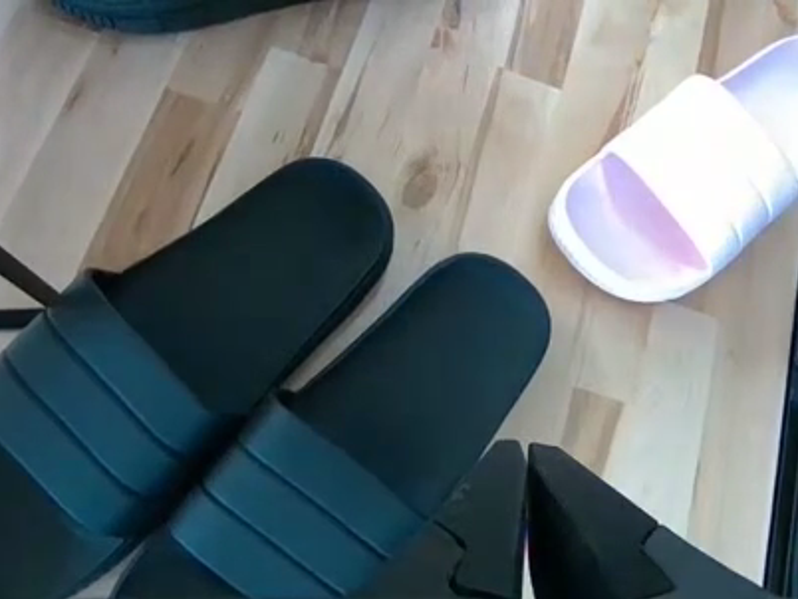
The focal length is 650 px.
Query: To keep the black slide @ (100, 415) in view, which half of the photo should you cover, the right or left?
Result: Right
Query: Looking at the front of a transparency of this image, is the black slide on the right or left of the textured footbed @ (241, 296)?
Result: Left
